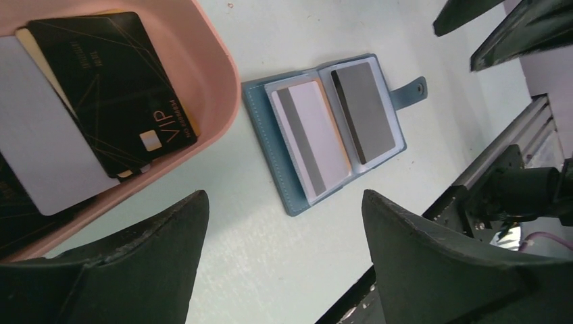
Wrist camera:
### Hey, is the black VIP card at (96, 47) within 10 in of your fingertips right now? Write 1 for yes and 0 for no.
1

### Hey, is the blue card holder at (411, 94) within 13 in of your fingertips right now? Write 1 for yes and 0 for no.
1

